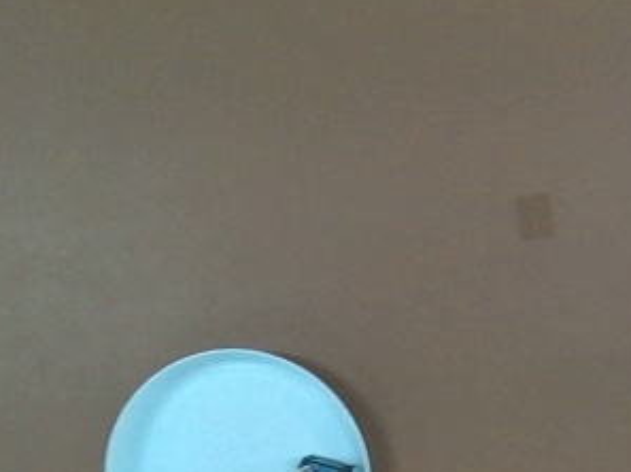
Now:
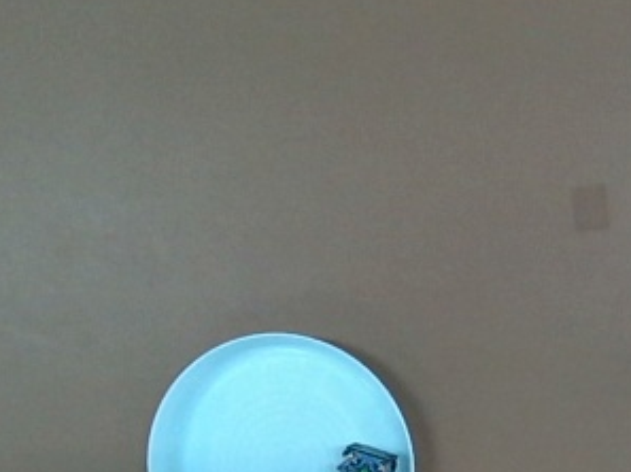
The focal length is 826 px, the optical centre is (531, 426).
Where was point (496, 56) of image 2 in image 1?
[437, 72]
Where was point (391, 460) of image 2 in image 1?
[347, 470]
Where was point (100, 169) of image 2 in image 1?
[51, 193]
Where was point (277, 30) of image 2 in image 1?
[221, 53]
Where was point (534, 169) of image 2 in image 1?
[478, 180]
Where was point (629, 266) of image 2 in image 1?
[575, 273]
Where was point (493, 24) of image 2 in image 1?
[434, 41]
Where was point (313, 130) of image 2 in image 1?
[260, 149]
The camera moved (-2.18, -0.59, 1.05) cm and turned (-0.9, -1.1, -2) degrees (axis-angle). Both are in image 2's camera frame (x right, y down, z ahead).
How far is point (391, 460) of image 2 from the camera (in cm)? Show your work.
In image 1: (347, 470)
Lens distortion: small
Corrected for the turn = (347, 470) rotated by (0.9, 1.1, 2) degrees = (362, 451)
Disparity in x = 362 - 391 = -29 px
Pixels from centre = 362 - 531 = -169 px
Depth = (focal length × move right - pixels from centre × move ahead) / disparity = (826 × (-2.18) - (-169) × 1.05) / (-29) = (-1800.68 - (-177.45)) / (-29) = -1623.23 / (-29) = 56.0 cm
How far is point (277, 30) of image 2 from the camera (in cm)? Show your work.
In image 1: (221, 53)
Lens distortion: small
Corrected for the turn = (221, 53) rotated by (0.9, 1.1, 2) degrees = (250, 30)
Disparity in x = 250 - 277 = -27 px
Pixels from centre = 250 - 531 = -281 px
Depth = (focal length × move right - pixels from centre × move ahead) / disparity = (826 × (-2.18) - (-281) × 1.05) / (-27) = (-1800.68 - (-295.05)) / (-27) = -1505.63 / (-27) = 55.8 cm
